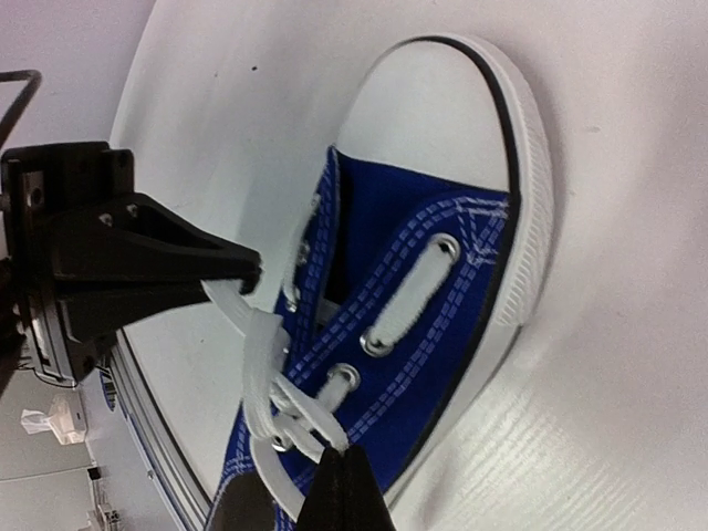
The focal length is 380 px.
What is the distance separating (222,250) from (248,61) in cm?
17.9

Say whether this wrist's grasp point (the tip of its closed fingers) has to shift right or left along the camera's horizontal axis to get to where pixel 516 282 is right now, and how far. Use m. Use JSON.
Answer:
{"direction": "right", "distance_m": 0.049}

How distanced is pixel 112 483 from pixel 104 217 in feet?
2.394

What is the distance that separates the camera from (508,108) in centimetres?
9.8

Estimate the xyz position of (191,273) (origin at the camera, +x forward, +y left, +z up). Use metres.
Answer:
(0.133, 0.057, -0.003)

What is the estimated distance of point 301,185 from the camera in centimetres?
20.5

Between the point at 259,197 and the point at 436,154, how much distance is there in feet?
0.489

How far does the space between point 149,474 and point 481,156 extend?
17.79 inches

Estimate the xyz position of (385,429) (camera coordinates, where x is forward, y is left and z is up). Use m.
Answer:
(0.117, -0.013, -0.054)

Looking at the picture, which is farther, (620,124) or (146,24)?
(146,24)

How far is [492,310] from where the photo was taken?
0.110 metres

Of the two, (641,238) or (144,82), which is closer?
(641,238)

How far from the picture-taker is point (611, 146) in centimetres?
10.5

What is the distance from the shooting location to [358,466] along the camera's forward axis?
3.14 inches

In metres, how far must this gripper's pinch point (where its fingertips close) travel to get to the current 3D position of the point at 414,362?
0.034

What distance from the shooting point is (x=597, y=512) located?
10.1cm

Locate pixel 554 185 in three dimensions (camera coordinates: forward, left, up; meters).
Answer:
(0.119, -0.074, 0.029)

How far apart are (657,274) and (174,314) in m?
0.344

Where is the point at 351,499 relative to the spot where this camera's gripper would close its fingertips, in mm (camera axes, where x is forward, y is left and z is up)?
(-26, 1, 4)

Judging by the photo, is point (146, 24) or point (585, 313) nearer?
point (585, 313)

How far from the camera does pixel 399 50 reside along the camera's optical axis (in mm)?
114

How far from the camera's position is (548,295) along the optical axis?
12.1 centimetres

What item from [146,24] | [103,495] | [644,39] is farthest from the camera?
[103,495]

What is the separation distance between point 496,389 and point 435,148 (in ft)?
0.300

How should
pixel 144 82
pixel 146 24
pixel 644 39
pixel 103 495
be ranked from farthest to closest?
pixel 103 495 → pixel 146 24 → pixel 144 82 → pixel 644 39

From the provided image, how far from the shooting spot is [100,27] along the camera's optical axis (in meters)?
0.417

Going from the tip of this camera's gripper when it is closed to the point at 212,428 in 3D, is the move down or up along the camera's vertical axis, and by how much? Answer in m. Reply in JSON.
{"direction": "down", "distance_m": 0.080}
